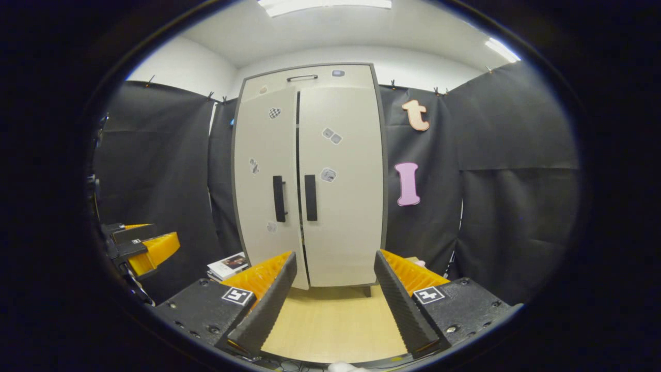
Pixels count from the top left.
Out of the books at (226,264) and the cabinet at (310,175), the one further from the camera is the books.
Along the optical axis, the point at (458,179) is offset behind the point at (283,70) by 473 millimeters.
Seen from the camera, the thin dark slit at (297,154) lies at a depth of 456 millimeters.
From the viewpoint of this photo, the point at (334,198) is 471 millimeters away.
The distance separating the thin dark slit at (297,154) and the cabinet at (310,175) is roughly 78 millimeters.
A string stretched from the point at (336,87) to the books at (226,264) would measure 963 millimeters.
